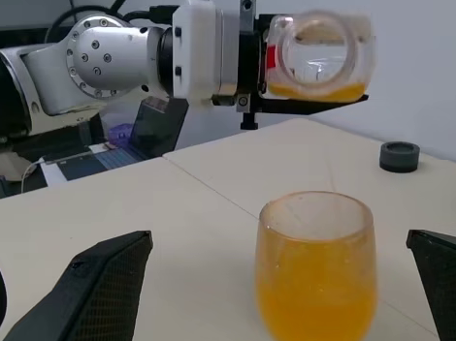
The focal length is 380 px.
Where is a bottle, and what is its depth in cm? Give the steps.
Position in the image: (327, 65)
Endpoints: (267, 52), (374, 59)
Size in the image = √((374 − 267)² + (59 − 52)²) = 107 px
True size ≈ 6.2 cm
Distance = focal length × true size / size in the image = 380 × 6.2 / 107 = 22.0 cm
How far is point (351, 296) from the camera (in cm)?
19.6
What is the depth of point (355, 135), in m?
0.797
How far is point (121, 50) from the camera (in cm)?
25.8
